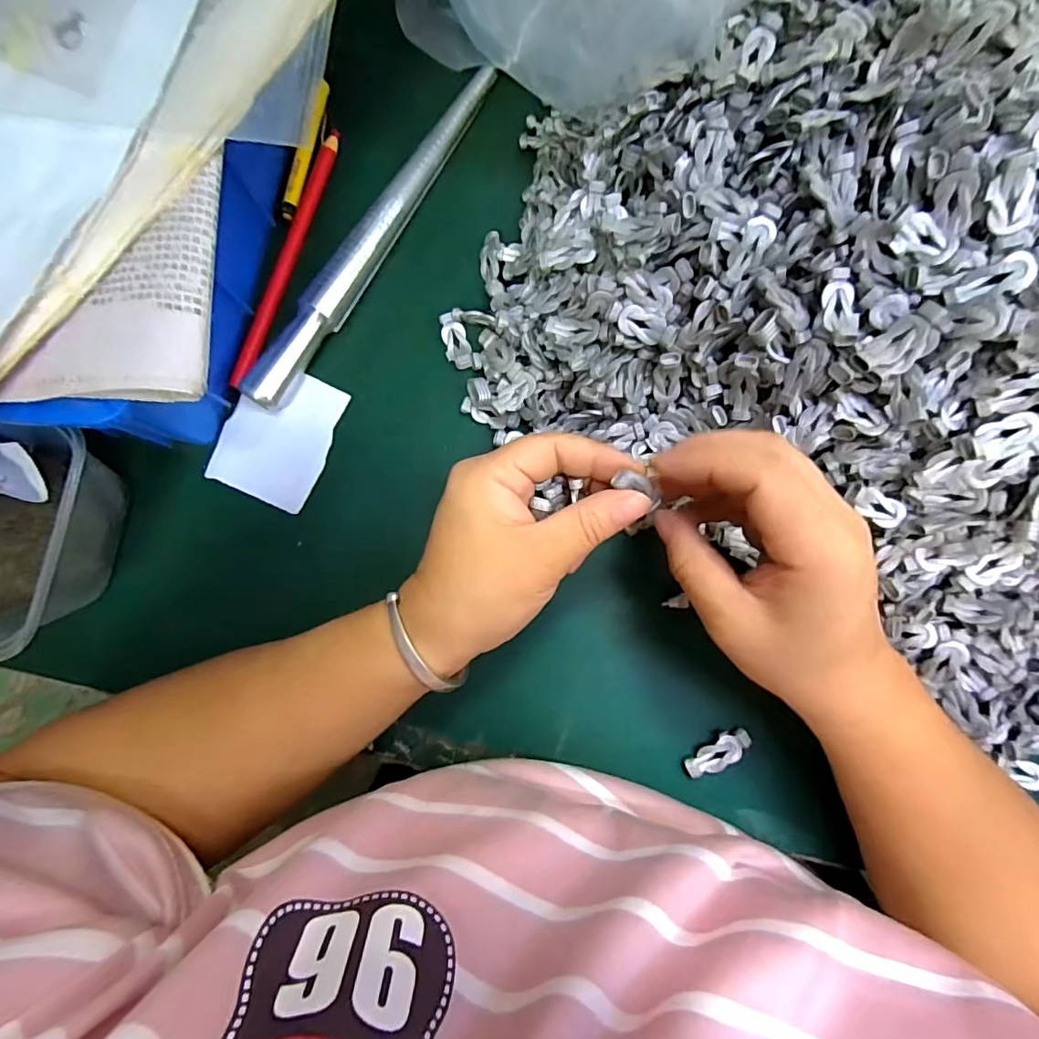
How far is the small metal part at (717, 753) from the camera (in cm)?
27.3
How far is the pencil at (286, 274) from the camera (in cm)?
30.0
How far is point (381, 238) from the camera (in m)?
0.29
